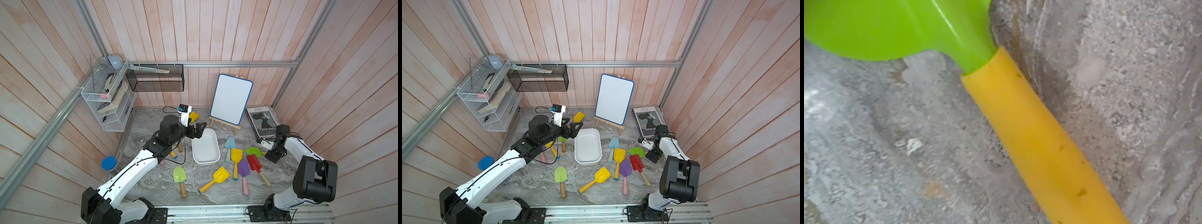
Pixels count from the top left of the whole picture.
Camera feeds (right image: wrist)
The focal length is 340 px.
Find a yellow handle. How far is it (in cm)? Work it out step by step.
Pixel: (1055, 171)
Edges: (1033, 194), (1085, 158)
Size in the image = √((1085 − 1033)² + (194 − 158)²) = 63 px
Real size ≈ 2.2 cm
Distance from the camera = focal length × real size / size in the image = 340 × 2.2 / 63 = 11.9 cm
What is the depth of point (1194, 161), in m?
0.167
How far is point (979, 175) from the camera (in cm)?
13.7
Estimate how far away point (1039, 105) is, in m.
0.113
